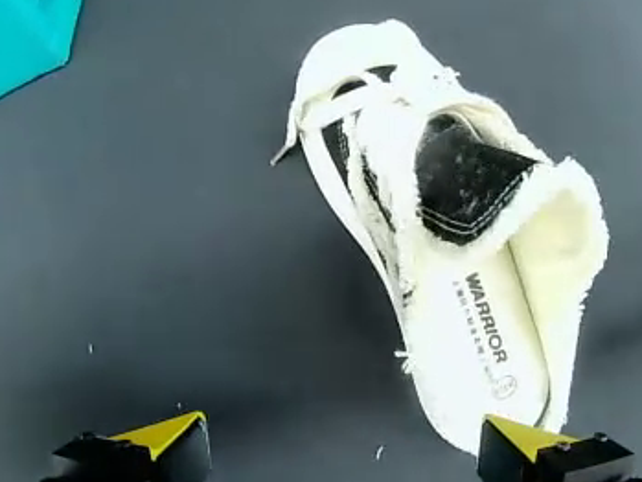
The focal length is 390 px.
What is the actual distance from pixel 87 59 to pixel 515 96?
1.074 feet

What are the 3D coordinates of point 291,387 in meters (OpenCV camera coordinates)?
(-0.018, 0.083, 0.211)

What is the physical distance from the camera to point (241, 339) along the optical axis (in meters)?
0.215

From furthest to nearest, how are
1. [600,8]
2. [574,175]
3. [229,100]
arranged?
1. [600,8]
2. [229,100]
3. [574,175]

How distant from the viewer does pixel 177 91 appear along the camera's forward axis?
0.240m

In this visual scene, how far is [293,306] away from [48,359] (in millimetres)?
178

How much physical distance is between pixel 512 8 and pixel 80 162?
0.355 metres

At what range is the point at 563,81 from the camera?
0.246 meters

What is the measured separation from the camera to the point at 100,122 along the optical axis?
0.779 feet

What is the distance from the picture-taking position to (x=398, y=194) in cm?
13.5

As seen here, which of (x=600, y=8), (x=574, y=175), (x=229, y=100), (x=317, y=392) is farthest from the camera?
(x=600, y=8)

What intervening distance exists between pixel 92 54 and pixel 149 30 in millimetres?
51

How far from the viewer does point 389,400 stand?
210 mm

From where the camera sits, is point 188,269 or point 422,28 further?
point 422,28

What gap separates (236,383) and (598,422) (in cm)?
25.6

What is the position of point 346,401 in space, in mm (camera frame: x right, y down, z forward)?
(14, 92, 210)

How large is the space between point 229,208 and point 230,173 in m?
0.022

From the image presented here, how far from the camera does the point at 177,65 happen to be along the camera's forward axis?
0.244m

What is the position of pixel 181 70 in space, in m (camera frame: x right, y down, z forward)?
(-0.098, -0.121, 0.243)

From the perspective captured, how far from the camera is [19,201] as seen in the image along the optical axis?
0.229 m

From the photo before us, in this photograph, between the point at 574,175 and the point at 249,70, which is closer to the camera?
the point at 574,175

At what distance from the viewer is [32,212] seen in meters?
0.227

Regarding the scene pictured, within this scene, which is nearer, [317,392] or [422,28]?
[317,392]
